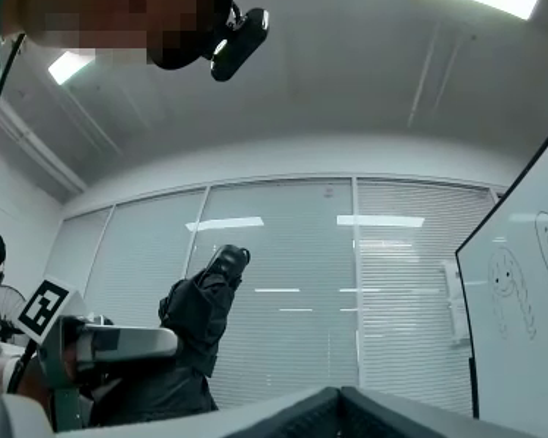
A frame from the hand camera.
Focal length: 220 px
> Report the depth value at the spot at pixel (342, 385). I need it in inches. Round it. Digits only.
33
> The spot at pixel (289, 305) is how far from the camera, in inches? Round it. Digits only.
46
> depth of the spot at pixel (485, 160)
I need it in inches. Round it. Digits only.
57
> Say the depth of the spot at pixel (443, 280). I need it in inches. Round it. Digits only.
40
